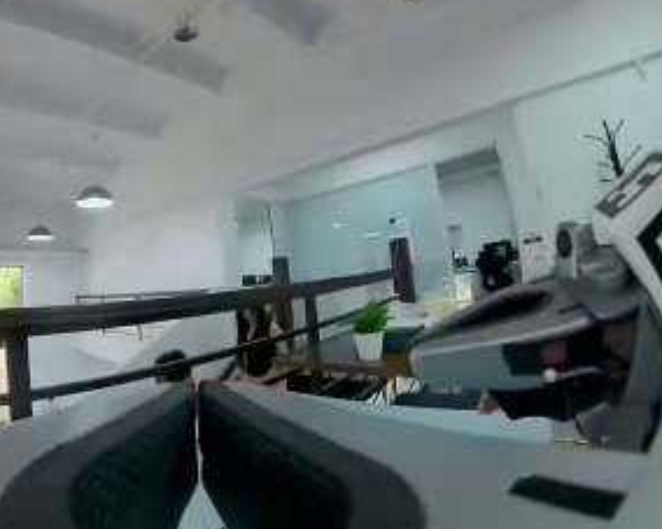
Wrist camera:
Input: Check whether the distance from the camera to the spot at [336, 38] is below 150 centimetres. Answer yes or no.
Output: No
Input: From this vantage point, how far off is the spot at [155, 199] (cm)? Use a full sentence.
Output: Looking through the camera, the spot at [155, 199] is about 498.0 centimetres away.
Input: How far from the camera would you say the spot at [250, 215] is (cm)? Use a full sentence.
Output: The spot at [250, 215] appears at a camera distance of 565.6 centimetres.
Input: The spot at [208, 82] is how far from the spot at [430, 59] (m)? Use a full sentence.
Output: Taking depth into account, the spot at [430, 59] and the spot at [208, 82] are 2.724 metres apart.
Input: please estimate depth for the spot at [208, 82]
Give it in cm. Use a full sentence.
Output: The distance from the camera to the spot at [208, 82] is 403.5 centimetres.
